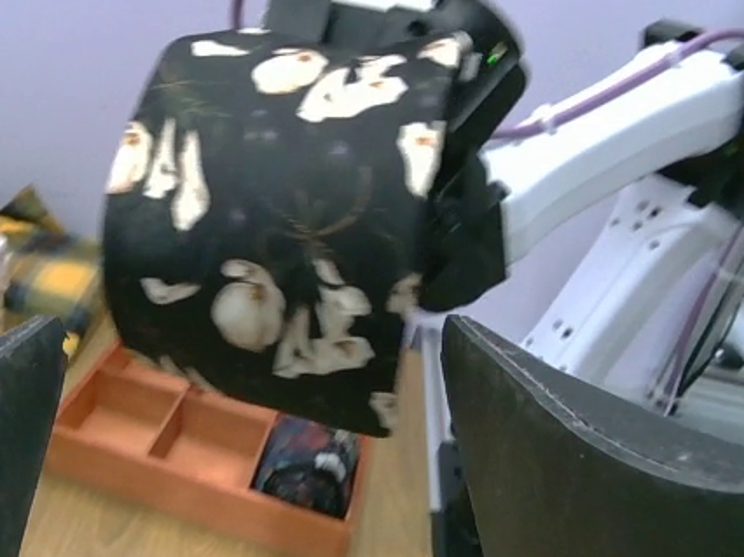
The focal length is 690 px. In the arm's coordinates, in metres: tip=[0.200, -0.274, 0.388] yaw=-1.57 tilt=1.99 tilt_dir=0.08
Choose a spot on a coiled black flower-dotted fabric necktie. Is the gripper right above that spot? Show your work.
Coiled black flower-dotted fabric necktie: pixel (275, 168)
Spot straight below the gripper: (247, 331)
Error right in the image ≈ 0.000 m
Error up in the image ≈ 0.001 m
Image right, in the arm's axes = (cos(yaw), sin(yaw)) = (cos(-1.57), sin(-1.57)) = (0.001, -1.000)
Image up, in the arm's axes = (-sin(yaw), cos(yaw)) = (1.000, 0.001)
Move = error right × image right + error up × image up = 0.000 × (0.001, -1.000) + 0.001 × (1.000, 0.001) = (0.001, 0.000) m
Target = tip + move = (0.200, -0.274) + (0.001, 0.000) = (0.201, -0.274) m
Length of the move = √(0.001² + 0.000²) = 0.001 m
Lined up (within 0.02 m)? 0.001 < 0.02, so yes
